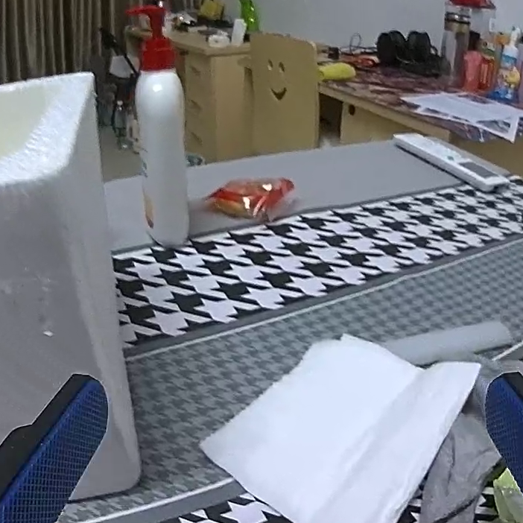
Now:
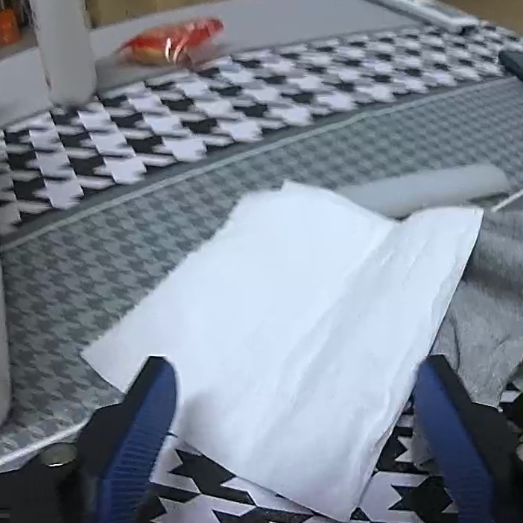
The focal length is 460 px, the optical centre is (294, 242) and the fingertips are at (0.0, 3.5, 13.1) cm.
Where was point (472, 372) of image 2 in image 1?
[461, 470]
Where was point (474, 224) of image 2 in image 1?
[473, 374]
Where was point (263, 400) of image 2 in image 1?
[323, 482]
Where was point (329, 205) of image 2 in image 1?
[375, 355]
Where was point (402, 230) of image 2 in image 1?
[425, 376]
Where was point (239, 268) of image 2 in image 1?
[310, 395]
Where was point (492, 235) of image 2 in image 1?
[488, 380]
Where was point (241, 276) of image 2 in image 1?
[311, 401]
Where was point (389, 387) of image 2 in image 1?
[407, 478]
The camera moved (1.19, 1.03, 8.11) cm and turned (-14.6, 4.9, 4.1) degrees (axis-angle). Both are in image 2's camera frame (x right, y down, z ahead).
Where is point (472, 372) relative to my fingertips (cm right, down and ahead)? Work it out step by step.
Match in image 1: (461, 470)
Lens distortion: too large to triangulate
Depth by eye: about 12.4 cm
Right of the camera: about 5.2 cm
Down from the camera: about 3.8 cm
From the fingertips = (right, down, depth) - fingertips = (5.2, 3.8, 12.4) - (0.0, 3.5, 13.1) = (5.2, 0.3, -0.7) cm
Between the fingers? no
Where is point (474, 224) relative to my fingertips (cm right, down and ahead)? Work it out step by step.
Match in image 1: (473, 374)
Lens distortion: too large to triangulate
Depth by eye: about 15.6 cm
Right of the camera: about 6.4 cm
Down from the camera: about -0.7 cm
From the fingertips = (right, down, depth) - fingertips = (6.4, -0.7, 15.6) - (0.0, 3.5, 13.1) = (6.4, -4.2, 2.5) cm
Between the fingers? no
